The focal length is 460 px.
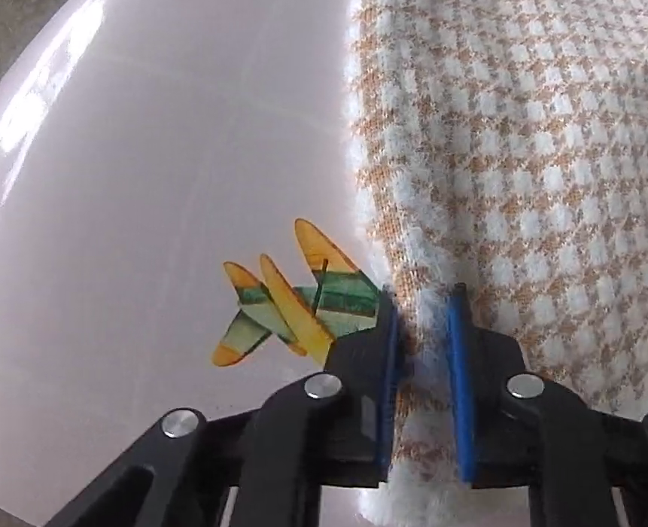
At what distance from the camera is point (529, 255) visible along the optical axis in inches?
4.78

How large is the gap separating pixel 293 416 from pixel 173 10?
13.2 cm

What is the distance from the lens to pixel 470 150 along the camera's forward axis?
127 millimetres

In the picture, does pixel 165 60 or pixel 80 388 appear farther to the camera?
pixel 165 60

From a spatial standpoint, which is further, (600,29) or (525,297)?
(600,29)

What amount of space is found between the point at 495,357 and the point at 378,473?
0.034 meters

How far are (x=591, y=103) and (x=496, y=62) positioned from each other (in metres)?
0.037

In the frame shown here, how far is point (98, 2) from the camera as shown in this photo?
134 millimetres

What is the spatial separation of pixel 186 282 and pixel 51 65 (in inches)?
3.52

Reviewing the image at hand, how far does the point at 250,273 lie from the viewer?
12.0cm

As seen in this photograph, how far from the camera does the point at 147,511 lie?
5.8cm

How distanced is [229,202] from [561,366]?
102 millimetres

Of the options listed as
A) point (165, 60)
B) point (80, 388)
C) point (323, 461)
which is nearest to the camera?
point (323, 461)

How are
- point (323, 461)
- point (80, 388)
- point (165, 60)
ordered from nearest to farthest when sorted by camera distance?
point (323, 461) < point (80, 388) < point (165, 60)

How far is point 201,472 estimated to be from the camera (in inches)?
2.81

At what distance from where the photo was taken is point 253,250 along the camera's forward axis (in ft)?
0.399

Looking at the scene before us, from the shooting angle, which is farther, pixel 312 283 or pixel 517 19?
pixel 517 19

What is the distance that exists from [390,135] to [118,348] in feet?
0.303

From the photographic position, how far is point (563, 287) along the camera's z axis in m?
0.120

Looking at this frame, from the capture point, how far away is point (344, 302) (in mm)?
122

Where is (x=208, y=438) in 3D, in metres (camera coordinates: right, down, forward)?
(-0.021, 0.030, 0.075)

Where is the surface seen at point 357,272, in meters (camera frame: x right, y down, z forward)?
(0.009, 0.002, 0.125)

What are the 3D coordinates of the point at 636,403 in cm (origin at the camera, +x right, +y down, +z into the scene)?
(9.4, 4.9, 11.7)
